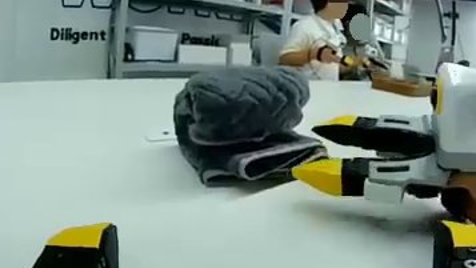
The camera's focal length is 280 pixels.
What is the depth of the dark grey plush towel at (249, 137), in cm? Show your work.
Physical size: about 10.5 cm
Edge pixels: (244, 68), (253, 178)
Apparent size = sqrt((253 - 244)^2 + (178 - 68)^2) = 110 px
Distance = focal length * physical size / apparent size = 280 * 10.5 / 110 = 26.7 cm
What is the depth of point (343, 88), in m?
1.19
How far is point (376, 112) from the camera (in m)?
0.75
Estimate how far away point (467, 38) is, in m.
4.79
